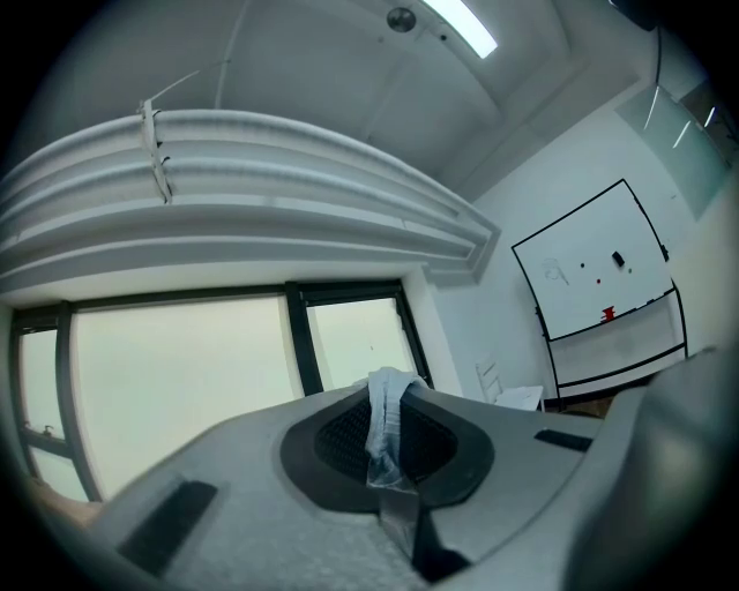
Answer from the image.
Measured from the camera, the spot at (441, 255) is 163cm away.
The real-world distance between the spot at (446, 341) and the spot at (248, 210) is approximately 141cm.
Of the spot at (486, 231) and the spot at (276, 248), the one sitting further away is the spot at (486, 231).
